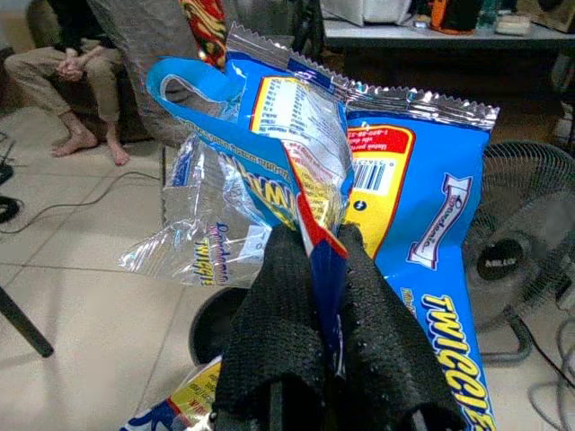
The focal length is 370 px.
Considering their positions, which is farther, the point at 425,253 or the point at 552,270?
the point at 552,270

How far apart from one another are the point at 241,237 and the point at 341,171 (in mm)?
40

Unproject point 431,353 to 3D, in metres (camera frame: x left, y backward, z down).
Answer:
(-0.024, -0.060, 0.024)

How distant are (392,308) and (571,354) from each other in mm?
1183

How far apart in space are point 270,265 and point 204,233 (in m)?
0.06

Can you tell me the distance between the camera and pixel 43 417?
32.38 inches

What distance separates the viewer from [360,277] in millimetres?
70

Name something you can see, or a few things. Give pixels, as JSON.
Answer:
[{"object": "clear crinkled plastic wrapper", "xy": [212, 210]}]

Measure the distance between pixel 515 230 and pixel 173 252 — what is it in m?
0.79

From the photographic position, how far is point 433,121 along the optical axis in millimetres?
127

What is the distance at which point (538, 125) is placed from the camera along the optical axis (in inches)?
35.08

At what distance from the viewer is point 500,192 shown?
0.72 m

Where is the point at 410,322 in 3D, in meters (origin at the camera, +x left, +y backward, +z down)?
(-0.021, -0.062, 0.019)

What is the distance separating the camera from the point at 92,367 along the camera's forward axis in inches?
35.67

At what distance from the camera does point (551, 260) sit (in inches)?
30.12

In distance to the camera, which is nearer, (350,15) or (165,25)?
(350,15)

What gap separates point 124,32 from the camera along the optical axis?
92.0 centimetres

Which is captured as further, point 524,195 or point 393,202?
point 524,195
